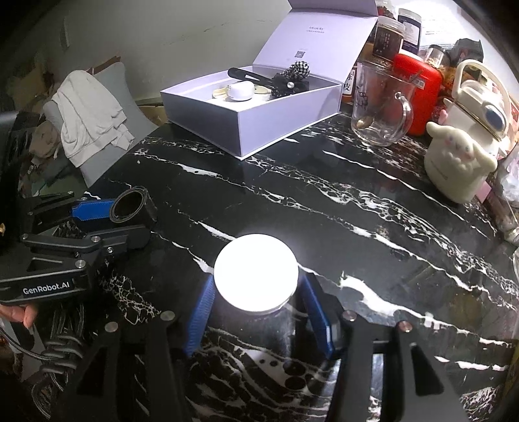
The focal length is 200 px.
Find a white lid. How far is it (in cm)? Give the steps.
Location: (256, 271)
Endpoints: (220, 250), (292, 296)
Span in the image = √((292 - 220)² + (296 - 250)²) = 85 px
Physical span ≈ 5.1 cm
Distance = focal length × physical span / span in the image = 200 × 5.1 / 85 = 12.0 cm
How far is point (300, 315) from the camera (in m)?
0.119
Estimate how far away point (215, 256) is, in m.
0.147
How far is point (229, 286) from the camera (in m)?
0.109
